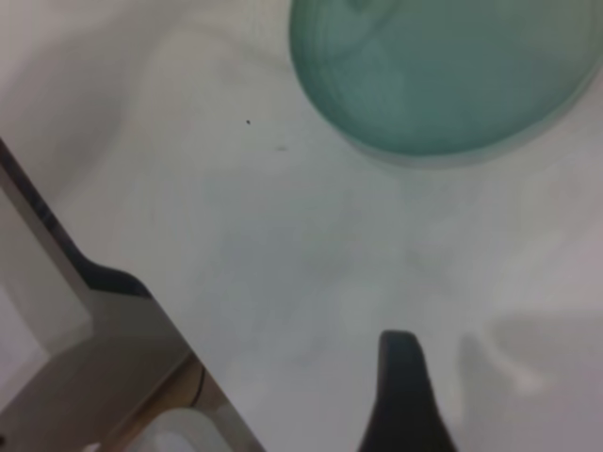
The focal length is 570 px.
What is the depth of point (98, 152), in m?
0.443
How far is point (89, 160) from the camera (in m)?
0.445
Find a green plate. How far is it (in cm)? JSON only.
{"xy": [443, 74], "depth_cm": 35.8}
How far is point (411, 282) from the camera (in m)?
0.343
